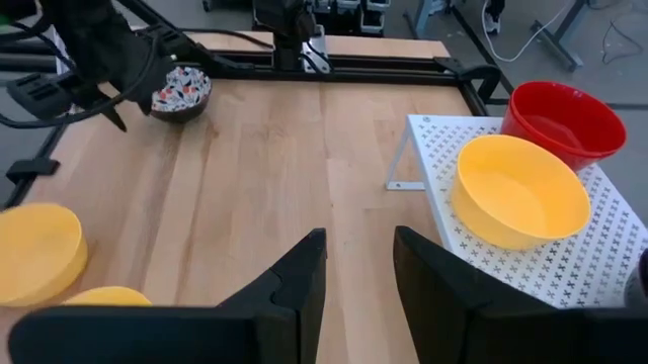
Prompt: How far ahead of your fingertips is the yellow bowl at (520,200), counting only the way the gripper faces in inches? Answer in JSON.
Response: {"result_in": 8.3}

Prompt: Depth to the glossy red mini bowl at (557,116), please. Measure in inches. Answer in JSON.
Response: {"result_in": 15.8}

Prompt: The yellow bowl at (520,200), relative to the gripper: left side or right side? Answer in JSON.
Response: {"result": "right"}

